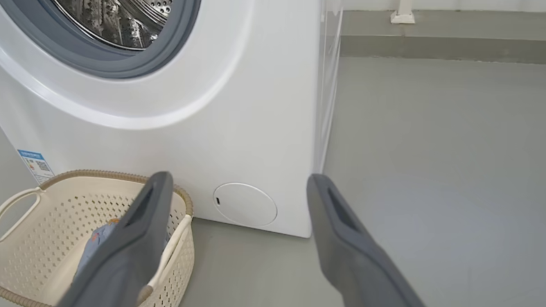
straight-line distance the spot at pixel (299, 262) to the spot at pixel (502, 259) (m)	0.288
estimated depth of the spot at pixel (299, 262) (m)	0.550
the spot at pixel (341, 144) camera distance (m)	0.764
3D dist the spot at pixel (341, 144) to the spot at pixel (380, 134) (m)	0.092
measured distance the spot at pixel (351, 143) to the spot at pixel (488, 253) (m)	0.305
further back: the spot at pixel (380, 134) or the spot at pixel (502, 259)	spot at pixel (380, 134)
